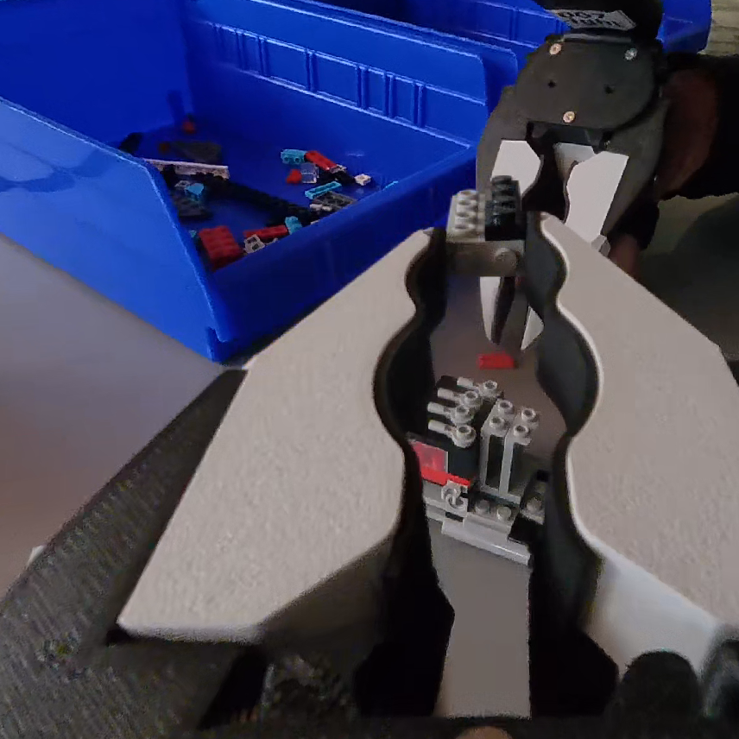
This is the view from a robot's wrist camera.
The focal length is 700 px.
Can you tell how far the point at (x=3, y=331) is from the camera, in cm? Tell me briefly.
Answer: Maybe 36.1 centimeters.
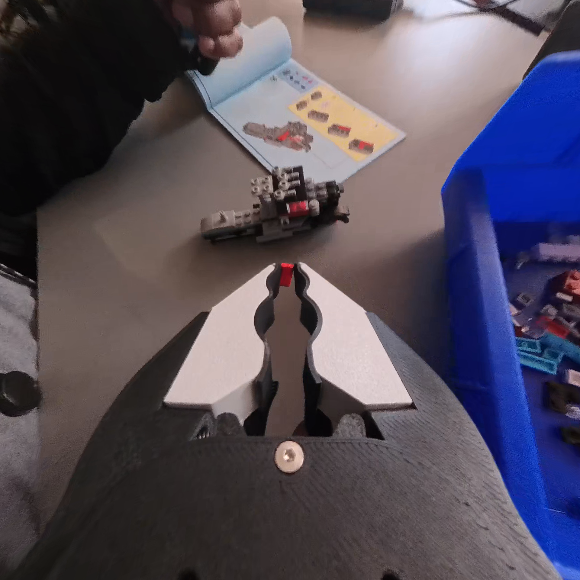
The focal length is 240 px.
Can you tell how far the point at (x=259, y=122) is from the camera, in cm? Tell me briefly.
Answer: Maybe 27.6 centimeters.
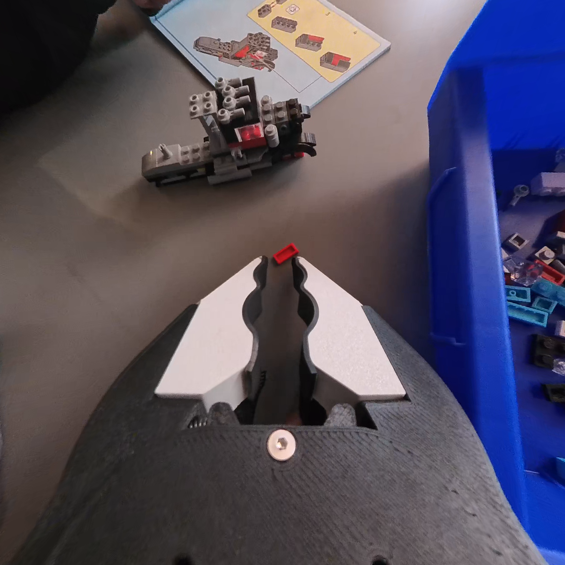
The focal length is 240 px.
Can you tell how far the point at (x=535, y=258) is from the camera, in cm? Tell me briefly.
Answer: Maybe 13.4 centimeters.
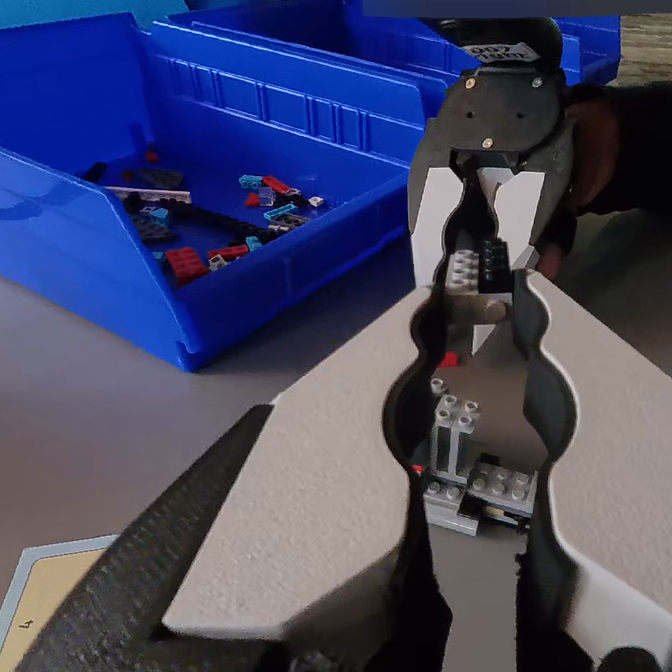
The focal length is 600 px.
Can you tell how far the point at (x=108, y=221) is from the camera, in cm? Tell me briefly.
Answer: Maybe 26.9 centimeters.
